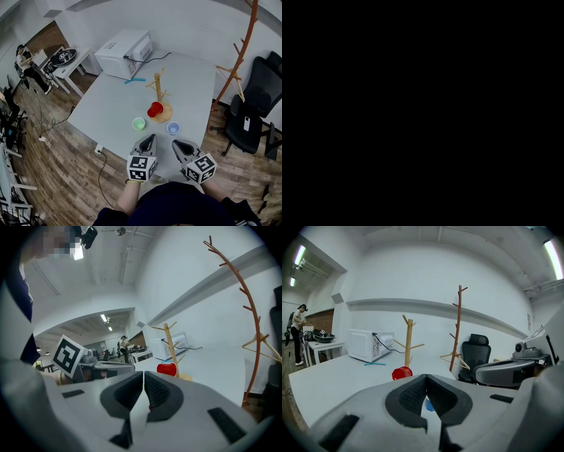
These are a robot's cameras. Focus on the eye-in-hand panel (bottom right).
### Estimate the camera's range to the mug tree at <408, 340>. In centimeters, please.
29.8 cm

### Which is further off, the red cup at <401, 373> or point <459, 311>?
point <459, 311>

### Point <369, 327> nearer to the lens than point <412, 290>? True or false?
false

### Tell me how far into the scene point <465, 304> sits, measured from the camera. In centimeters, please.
88.1 cm

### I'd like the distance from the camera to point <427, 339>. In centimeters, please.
105.7 cm

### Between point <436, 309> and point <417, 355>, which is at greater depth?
point <436, 309>

